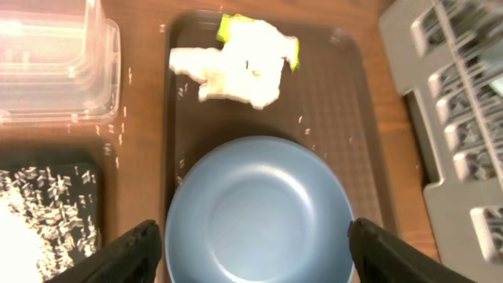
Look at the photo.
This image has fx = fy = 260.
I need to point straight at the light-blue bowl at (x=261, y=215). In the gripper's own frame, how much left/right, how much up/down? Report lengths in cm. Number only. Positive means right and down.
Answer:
[1.0, 14.2]
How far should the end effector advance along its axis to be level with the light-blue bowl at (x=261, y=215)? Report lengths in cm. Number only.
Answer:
16.8
